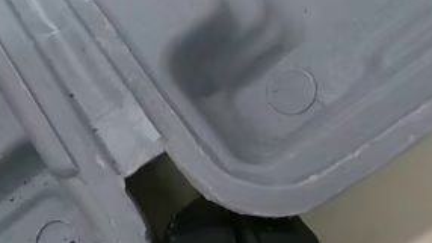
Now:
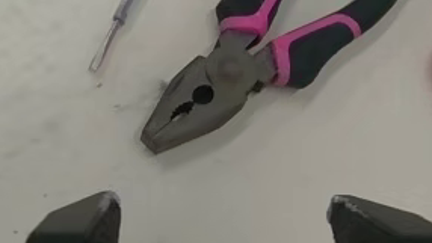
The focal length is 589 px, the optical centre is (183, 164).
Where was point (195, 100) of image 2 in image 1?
out of view
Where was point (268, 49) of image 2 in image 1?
out of view
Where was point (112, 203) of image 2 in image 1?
on the gripper
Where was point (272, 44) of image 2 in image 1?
out of view
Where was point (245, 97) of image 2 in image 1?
out of view
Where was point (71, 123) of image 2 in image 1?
out of view
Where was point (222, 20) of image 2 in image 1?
out of view
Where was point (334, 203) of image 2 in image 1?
on the gripper
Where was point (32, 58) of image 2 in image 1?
out of view
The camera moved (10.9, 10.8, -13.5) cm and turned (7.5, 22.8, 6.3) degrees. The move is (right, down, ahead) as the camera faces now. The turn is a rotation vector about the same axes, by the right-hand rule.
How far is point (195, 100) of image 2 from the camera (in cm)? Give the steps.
In image 1: out of view, so can't triangulate
Depth ≈ 22.2 cm
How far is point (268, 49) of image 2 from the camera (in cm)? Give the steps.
In image 1: out of view, so can't triangulate
Depth ≈ 22.9 cm
